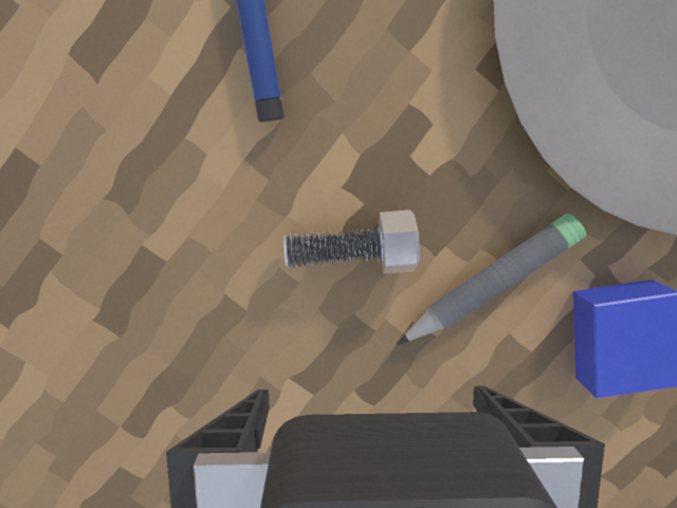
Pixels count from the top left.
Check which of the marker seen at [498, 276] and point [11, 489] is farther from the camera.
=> point [11, 489]
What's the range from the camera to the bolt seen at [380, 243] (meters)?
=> 0.269
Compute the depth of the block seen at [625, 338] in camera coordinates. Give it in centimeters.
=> 28.2
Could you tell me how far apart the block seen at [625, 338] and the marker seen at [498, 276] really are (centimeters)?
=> 8.2
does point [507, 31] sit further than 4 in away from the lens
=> yes
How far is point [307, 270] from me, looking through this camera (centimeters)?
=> 29.7
